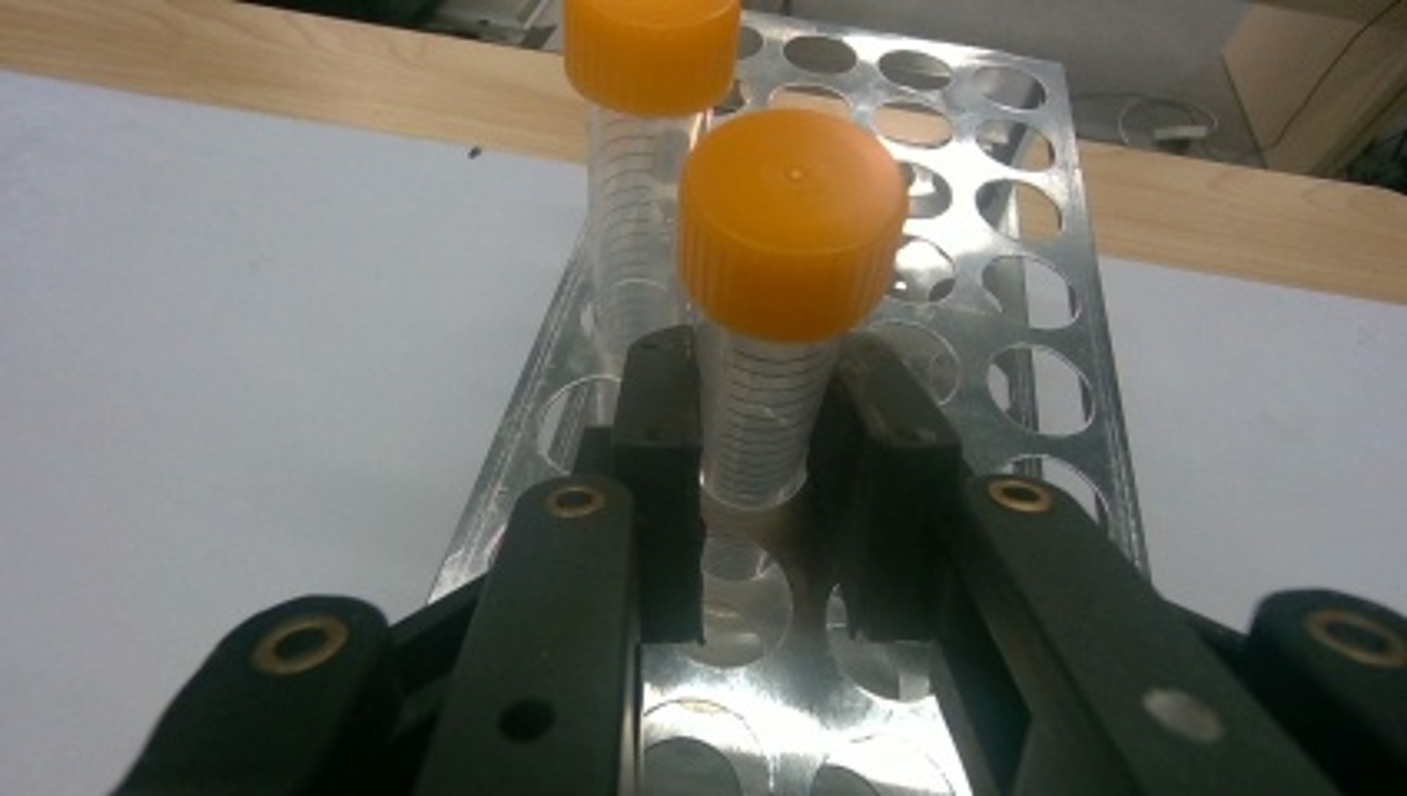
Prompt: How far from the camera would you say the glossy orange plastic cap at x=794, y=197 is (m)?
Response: 0.056 metres

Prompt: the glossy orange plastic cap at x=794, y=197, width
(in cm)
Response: 1.7 centimetres

